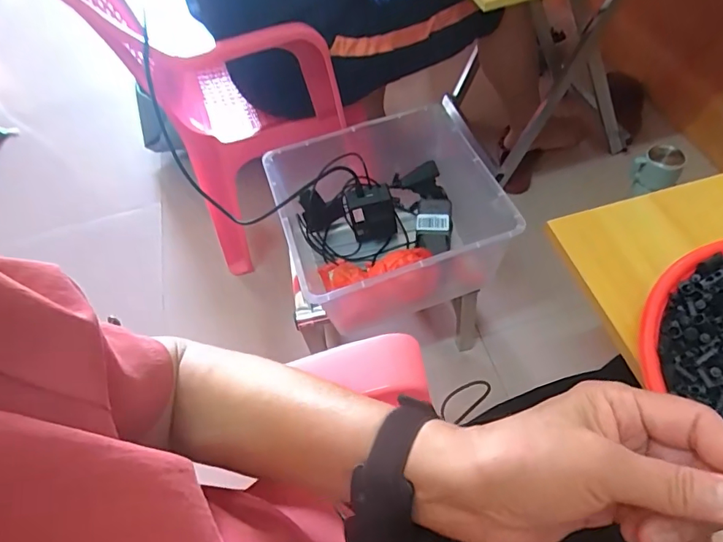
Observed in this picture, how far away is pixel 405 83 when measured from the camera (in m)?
1.398

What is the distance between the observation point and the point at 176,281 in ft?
4.240

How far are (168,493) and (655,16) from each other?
134.1 cm

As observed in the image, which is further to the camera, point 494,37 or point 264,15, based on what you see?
point 494,37

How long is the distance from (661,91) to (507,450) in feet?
4.541

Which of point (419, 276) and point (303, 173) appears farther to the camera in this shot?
point (303, 173)

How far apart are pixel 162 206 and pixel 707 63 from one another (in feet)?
4.384

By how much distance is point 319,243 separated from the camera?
0.834 metres

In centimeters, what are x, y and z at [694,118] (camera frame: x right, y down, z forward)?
(86.1, -39.5, 121.4)

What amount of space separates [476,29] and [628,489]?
86.7cm

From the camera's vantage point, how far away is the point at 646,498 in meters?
0.186

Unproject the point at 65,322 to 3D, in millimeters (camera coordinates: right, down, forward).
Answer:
(-133, 23, 232)

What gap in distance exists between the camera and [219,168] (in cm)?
91.8

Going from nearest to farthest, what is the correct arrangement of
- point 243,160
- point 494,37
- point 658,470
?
point 658,470
point 243,160
point 494,37

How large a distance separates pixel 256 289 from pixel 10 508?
3.327ft

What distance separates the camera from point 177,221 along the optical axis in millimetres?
1248

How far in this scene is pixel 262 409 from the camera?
286mm

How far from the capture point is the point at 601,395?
0.721 ft

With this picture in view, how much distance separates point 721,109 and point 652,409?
4.164ft

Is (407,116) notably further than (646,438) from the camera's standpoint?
Yes

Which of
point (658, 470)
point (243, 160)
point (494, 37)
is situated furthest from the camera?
point (494, 37)

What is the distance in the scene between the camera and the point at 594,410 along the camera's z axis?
216 millimetres

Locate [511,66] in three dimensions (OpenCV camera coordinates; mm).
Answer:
(382, -519, 1223)
